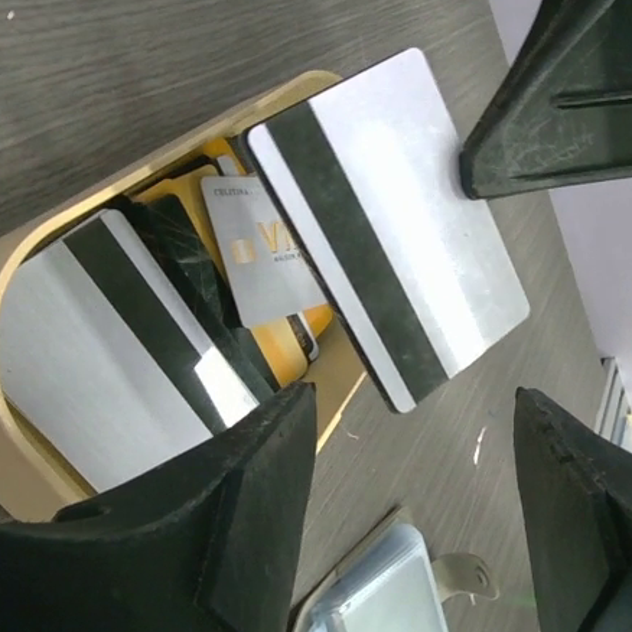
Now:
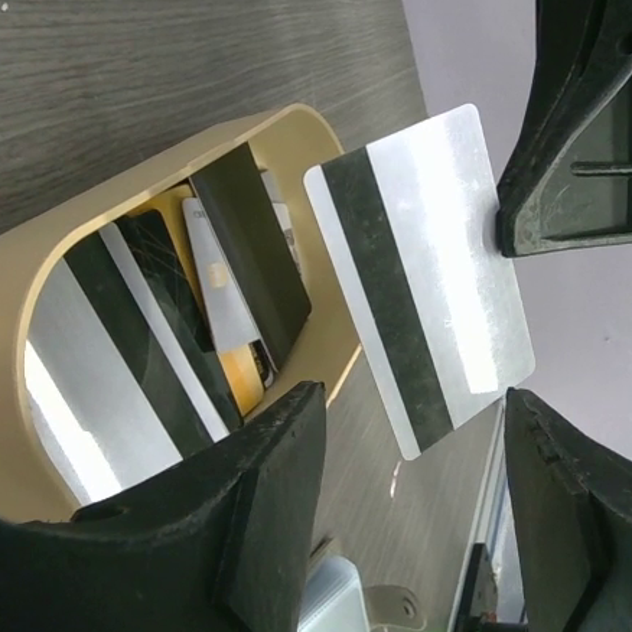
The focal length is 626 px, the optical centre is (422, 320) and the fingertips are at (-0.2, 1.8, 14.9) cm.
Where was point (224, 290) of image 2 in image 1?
[251, 266]
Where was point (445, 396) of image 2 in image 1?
[433, 345]
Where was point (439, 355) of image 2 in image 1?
[416, 304]
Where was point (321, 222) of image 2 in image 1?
[272, 179]
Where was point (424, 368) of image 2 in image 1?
[405, 317]
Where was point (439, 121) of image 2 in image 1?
[380, 69]
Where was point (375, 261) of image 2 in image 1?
[336, 213]
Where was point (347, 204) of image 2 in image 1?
[298, 159]
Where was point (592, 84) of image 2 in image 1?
[578, 5]
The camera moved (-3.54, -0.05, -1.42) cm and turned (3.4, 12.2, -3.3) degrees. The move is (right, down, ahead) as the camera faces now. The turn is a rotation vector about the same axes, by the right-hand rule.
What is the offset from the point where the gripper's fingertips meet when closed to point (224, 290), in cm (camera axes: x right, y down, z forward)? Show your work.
Match in image 1: (251, 266)
Lens distortion: small
Without the rotation = (251, 266) rotated by (-3.4, -12.2, 3.3) degrees = (100, 286)
Parallax in x = 100 - 224 = -124 px
Pixels from centre = 100 - 422 = -322 px
Depth = (focal length * move right - pixels from centre * move ahead) / parallax = (626 * (-3.54) - (-322) * (-1.42)) / (-124) = (-2216.04 - 457.24) / (-124) = -2673.28 / (-124) = 21.6 cm
Right of the camera = (x - centre x) * depth / focal length = (224 - 422) * 21.6 / 626 = -6.8 cm
Down from the camera = (y - centre y) * depth / focal length = (290 - 320) * 21.6 / 626 = -1.0 cm
From the fingertips = (right, down, depth) - fingertips = (-6.8, -1.0, 21.6) - (-0.2, 1.8, 14.9) = (-6.6, -2.8, 6.7) cm
Between the fingers? no
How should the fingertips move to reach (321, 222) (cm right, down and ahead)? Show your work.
Match in image 1: (272, 179)
Lens distortion: small
Without the rotation = (272, 179) rotated by (-3.4, -12.2, 3.3) degrees = (132, 196)
Parallax in x = 132 - 321 = -189 px
Pixels from centre = 132 - 422 = -290 px
Depth = (focal length * move right - pixels from centre * move ahead) / parallax = (626 * (-3.54) - (-290) * (-1.42)) / (-189) = (-2216.04 - 411.8) / (-189) = -2627.84 / (-189) = 13.9 cm
Right of the camera = (x - centre x) * depth / focal length = (321 - 422) * 13.9 / 626 = -2.2 cm
Down from the camera = (y - centre y) * depth / focal length = (222 - 320) * 13.9 / 626 = -2.2 cm
From the fingertips = (right, down, depth) - fingertips = (-2.2, -2.2, 13.9) - (-0.2, 1.8, 14.9) = (-2.0, -4.0, -1.0) cm
Between the fingers? no
